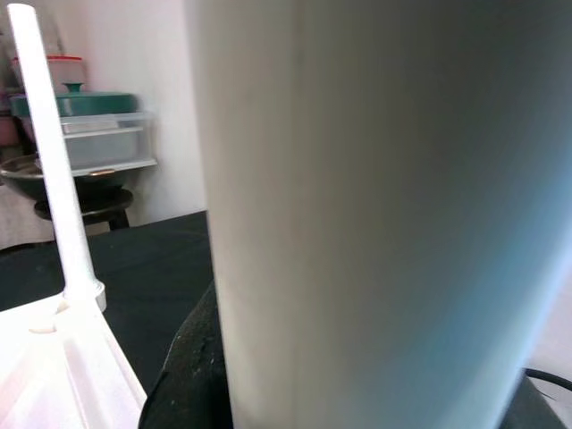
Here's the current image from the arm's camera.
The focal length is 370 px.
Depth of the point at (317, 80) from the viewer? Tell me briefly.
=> Its depth is about 4.9 cm.
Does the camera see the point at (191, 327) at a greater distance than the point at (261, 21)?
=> yep
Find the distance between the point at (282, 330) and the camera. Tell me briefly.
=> It's 6.5 cm away.
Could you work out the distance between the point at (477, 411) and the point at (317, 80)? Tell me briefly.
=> Roughly 6.9 cm in a straight line.
